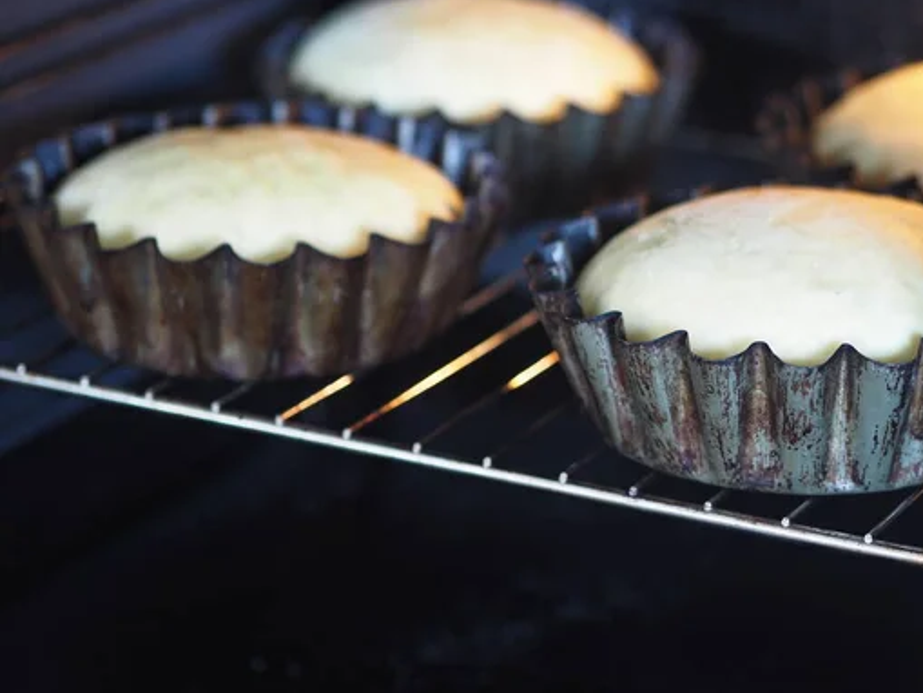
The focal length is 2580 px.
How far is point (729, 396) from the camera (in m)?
0.664
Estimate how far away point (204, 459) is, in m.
0.867
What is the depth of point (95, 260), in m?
0.731
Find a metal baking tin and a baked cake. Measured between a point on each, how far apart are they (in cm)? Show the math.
Metal baking tin: at (566, 140), depth ≈ 85.1 cm
Baked cake: at (809, 274), depth ≈ 69.2 cm
Difference across the image ≈ 7.8 cm
Depth difference = 85.1 - 69.2 = 15.9 cm
Distance = sqrt(difference across the image^2 + depth difference^2) = sqrt(7.8^2 + 15.9^2) = 17.7 cm
